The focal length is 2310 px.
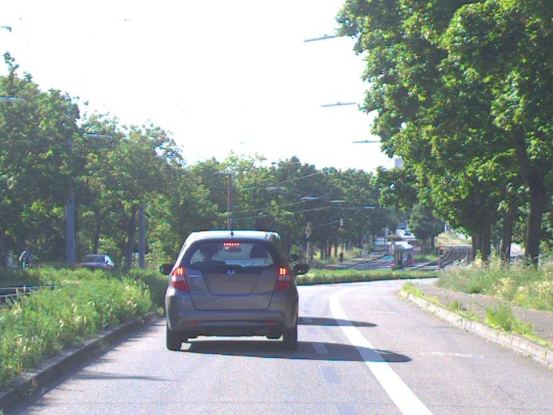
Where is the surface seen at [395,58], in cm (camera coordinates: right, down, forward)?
(316, -393, 6128)

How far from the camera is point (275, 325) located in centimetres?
2805

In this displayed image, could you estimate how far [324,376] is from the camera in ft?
77.0

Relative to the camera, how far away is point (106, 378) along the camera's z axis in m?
23.0

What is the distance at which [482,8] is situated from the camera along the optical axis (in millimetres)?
30330

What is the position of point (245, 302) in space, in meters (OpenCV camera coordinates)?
(-0.38, 1.14, 28.08)

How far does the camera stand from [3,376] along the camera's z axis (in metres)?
19.0

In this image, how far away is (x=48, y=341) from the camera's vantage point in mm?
23169

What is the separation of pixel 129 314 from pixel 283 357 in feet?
22.7

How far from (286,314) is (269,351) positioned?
661 millimetres

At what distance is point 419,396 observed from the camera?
2070cm

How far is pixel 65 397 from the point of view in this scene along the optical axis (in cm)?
2007

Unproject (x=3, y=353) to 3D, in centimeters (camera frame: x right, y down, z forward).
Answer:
(-233, 124, 1969)

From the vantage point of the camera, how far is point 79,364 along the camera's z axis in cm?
2375
